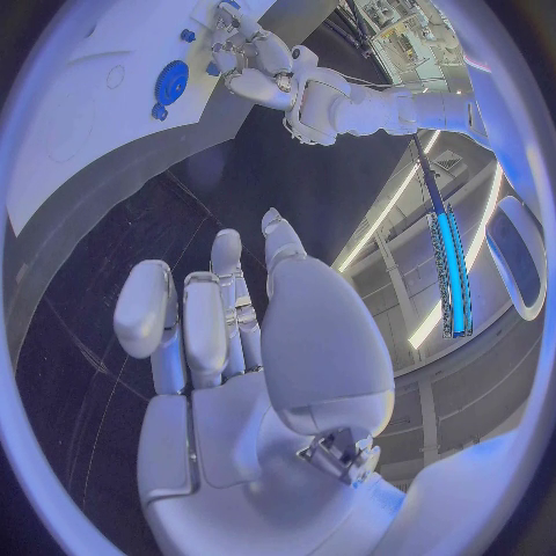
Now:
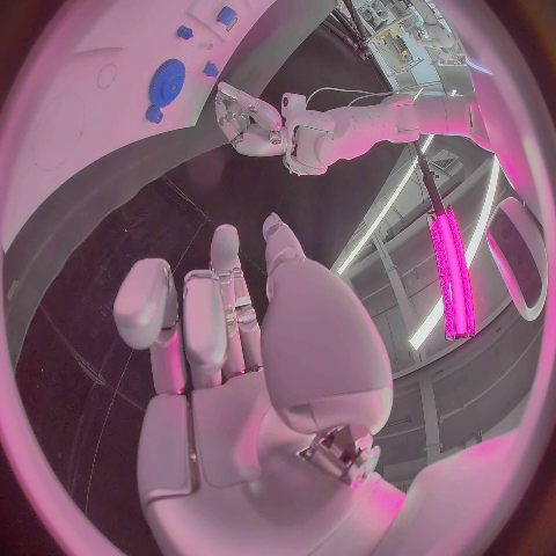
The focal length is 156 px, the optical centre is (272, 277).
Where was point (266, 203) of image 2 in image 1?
[268, 200]
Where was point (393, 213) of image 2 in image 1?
[396, 212]
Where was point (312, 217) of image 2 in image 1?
[313, 213]
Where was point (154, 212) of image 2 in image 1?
[158, 206]
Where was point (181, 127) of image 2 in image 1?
[185, 124]
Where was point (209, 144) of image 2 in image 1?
[211, 140]
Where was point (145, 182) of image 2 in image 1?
[150, 176]
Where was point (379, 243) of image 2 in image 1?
[381, 242]
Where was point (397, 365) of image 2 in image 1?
[397, 364]
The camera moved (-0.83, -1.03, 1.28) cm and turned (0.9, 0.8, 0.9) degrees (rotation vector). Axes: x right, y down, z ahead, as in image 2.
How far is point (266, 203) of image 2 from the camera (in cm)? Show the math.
Same point in image 1: (268, 200)
Lens distortion: too large to triangulate
Depth by eye ≈ 102.7 cm
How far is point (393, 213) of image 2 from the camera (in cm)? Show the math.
Same point in image 1: (396, 212)
Lens distortion: too large to triangulate
Depth by eye ≈ 291.6 cm
